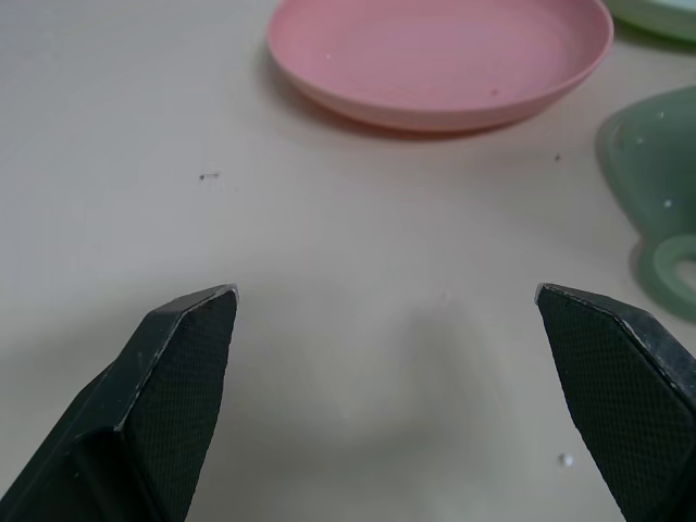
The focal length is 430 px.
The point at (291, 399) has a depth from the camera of 0.13 m.
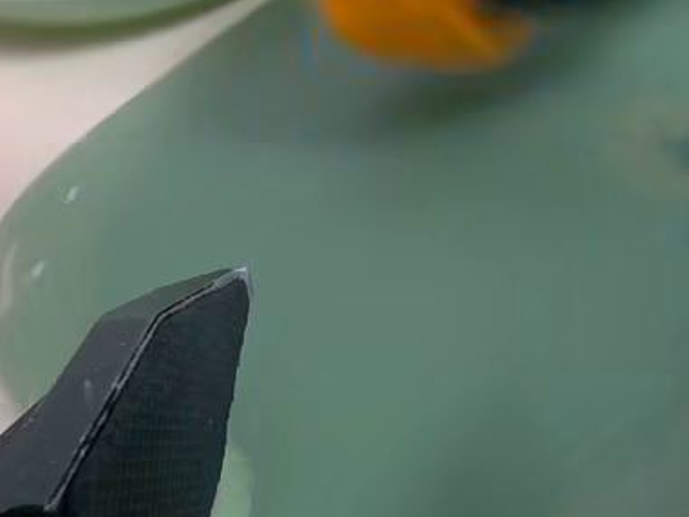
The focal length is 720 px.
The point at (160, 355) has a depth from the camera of 0.08 m.
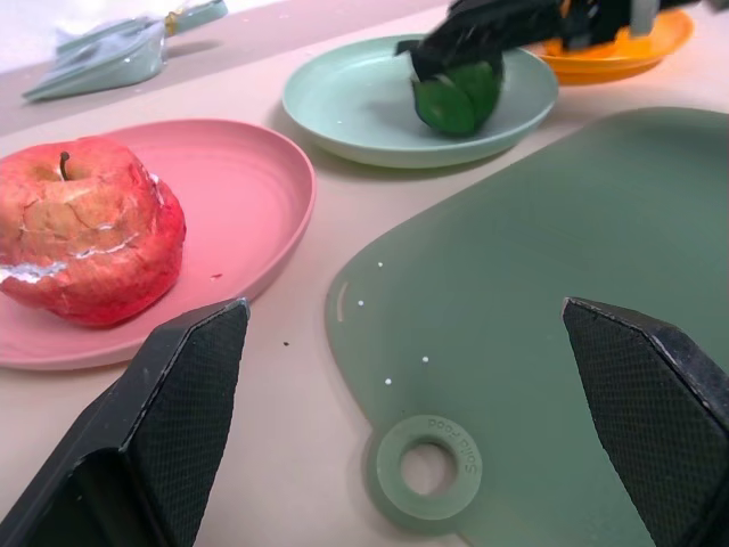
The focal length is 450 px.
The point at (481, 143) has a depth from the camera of 0.26 m.
